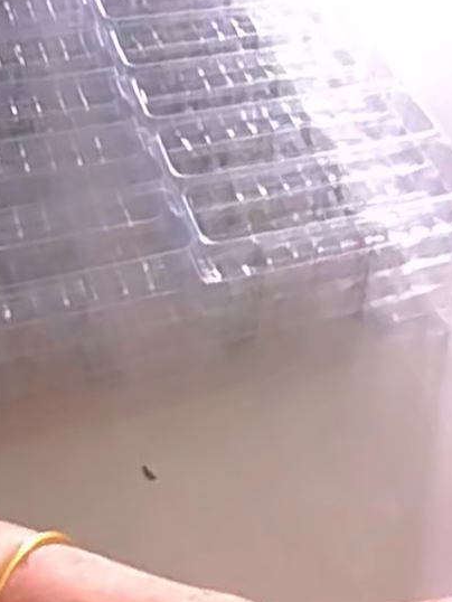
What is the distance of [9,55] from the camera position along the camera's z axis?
0.569 m

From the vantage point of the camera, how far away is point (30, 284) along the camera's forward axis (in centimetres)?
46.9

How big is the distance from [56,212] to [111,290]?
62mm

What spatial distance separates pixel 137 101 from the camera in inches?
21.79

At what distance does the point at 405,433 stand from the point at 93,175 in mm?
234

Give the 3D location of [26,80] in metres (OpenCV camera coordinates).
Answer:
(-0.126, -0.141, 0.566)

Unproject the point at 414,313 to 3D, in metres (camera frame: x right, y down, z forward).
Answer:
(0.118, 0.007, 0.558)

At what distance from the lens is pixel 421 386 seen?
1.760 ft

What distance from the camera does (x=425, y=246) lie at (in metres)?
0.508

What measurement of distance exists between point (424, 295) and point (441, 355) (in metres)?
0.038

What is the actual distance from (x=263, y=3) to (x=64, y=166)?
24.5cm

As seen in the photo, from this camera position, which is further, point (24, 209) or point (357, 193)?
point (357, 193)

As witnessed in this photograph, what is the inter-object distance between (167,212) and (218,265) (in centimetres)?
4.5

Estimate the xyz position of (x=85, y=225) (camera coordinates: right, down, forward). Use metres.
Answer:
(-0.075, -0.042, 0.488)

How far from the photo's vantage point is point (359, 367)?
53.4 cm

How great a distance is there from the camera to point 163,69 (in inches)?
22.82

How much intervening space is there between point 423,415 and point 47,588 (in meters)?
0.262

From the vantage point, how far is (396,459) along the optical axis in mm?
505

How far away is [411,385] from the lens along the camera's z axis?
0.536 meters
